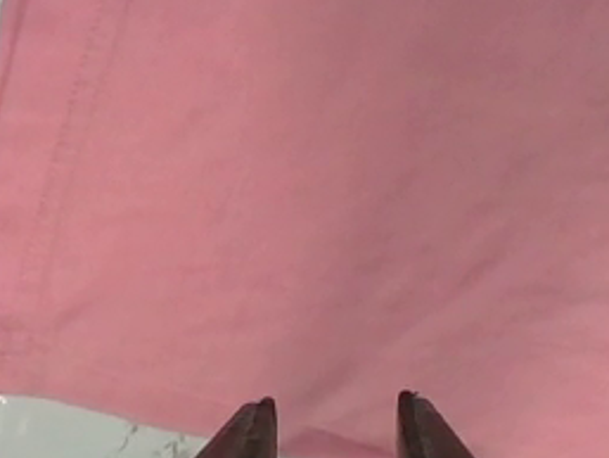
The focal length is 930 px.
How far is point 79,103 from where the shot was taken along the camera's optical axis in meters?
0.241

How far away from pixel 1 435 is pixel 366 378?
11.5cm

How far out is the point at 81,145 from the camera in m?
0.245

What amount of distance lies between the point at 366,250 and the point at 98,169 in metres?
0.076

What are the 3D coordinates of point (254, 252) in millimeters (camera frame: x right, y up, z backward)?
(-14, -7, -262)

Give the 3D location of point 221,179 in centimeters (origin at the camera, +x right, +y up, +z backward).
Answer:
(-2.2, 1.3, -25.1)

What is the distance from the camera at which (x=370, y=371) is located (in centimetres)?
28.1

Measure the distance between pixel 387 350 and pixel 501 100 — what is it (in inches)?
3.20

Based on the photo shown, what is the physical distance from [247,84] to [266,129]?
1.3 cm

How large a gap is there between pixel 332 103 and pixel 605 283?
0.326 ft

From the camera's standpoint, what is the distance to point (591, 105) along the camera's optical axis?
0.814ft

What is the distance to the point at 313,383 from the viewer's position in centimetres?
28.2

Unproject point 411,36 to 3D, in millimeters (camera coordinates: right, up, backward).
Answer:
(27, 48, -238)

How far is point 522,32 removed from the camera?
0.239m

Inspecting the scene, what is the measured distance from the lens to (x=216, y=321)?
27.0 cm

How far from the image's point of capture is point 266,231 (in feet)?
0.849

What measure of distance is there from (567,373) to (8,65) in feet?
0.605

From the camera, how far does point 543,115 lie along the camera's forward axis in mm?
248
